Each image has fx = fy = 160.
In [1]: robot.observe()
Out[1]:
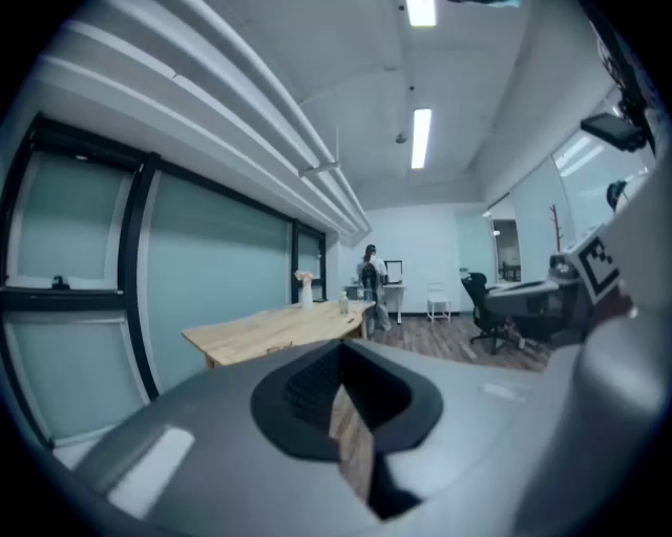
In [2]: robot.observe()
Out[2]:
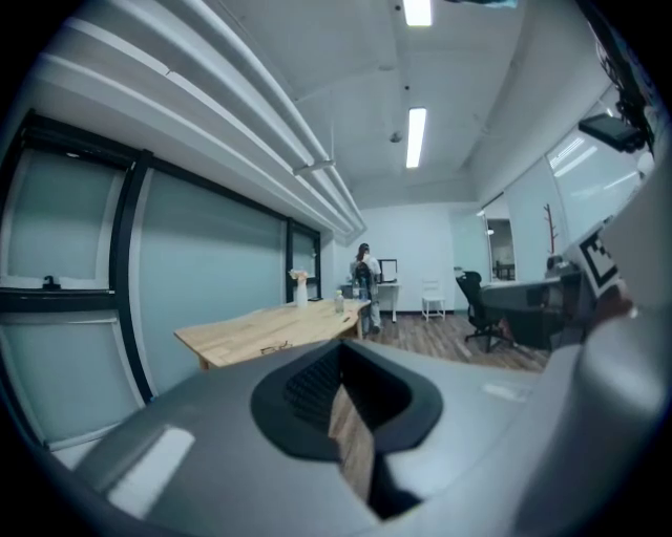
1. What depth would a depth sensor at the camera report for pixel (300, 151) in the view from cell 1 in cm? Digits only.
129
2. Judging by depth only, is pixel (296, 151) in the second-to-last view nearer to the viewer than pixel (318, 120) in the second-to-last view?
Yes.
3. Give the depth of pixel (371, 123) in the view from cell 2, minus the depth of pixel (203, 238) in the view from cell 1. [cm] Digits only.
112
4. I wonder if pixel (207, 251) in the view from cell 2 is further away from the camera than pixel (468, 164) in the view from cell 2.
No.
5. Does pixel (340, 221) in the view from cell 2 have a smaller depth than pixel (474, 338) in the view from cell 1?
No.
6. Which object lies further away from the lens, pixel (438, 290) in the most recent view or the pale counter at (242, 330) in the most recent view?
pixel (438, 290) in the most recent view
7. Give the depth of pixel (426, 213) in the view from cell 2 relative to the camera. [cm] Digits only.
403
